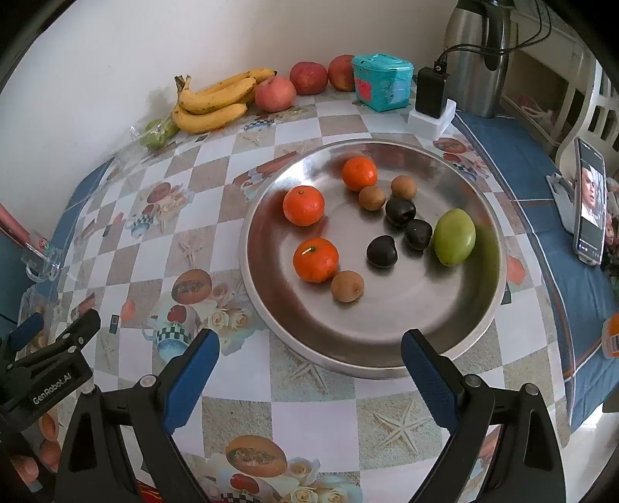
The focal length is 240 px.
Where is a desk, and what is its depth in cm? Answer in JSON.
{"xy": [310, 410], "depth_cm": 16.0}
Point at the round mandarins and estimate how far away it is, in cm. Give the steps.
Location: (315, 259)
Opposite edges: (292, 260), (338, 260)
Size in pixels = 338 − 292 = 46 px
Real size ≈ 3.7 cm
Distance from the camera = focal length × real size / size in pixels = 240 × 3.7 / 46 = 19.3 cm
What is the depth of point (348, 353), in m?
0.16
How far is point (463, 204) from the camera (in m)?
0.20
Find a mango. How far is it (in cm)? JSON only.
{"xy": [453, 237], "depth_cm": 16.7}
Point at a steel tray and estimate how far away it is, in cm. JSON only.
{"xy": [457, 333], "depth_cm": 14.6}
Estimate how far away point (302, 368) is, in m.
0.18
